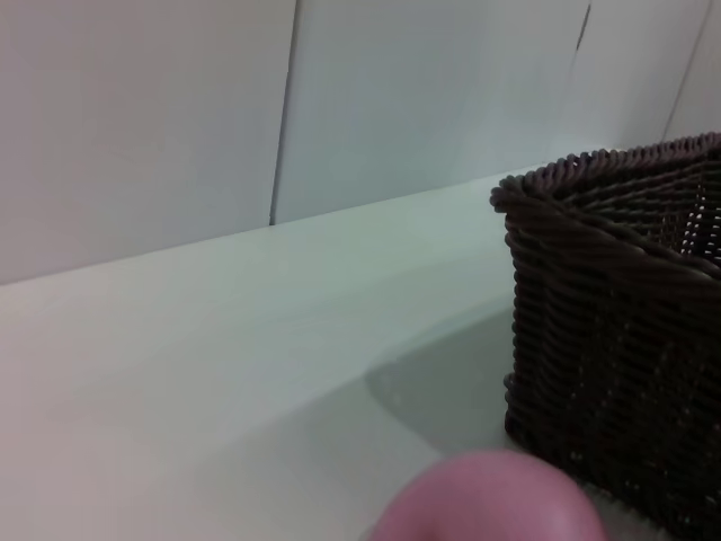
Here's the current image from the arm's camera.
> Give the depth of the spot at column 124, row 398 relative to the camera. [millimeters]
286 mm
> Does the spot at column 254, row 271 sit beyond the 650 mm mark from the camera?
no
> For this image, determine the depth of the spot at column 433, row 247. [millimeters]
477 mm
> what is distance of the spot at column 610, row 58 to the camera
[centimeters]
68.5 cm
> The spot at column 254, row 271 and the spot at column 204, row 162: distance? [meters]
0.069 m
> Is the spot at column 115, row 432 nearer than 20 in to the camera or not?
yes
